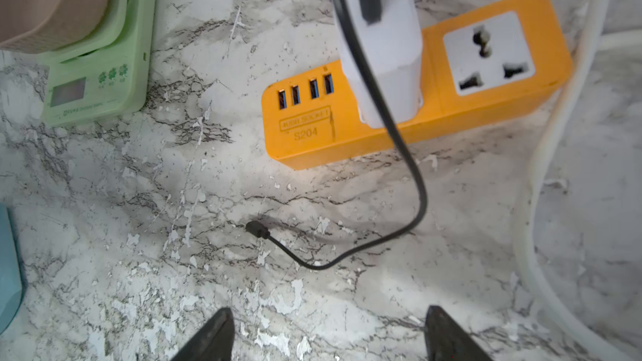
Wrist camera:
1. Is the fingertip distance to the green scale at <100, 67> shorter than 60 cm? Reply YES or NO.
YES
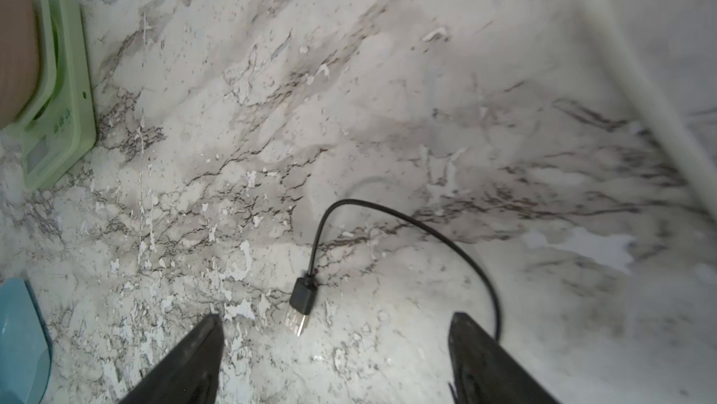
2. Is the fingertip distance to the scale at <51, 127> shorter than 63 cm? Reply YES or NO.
YES
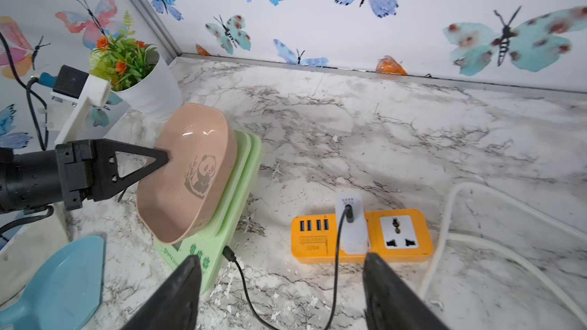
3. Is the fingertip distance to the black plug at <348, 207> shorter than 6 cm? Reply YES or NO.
NO
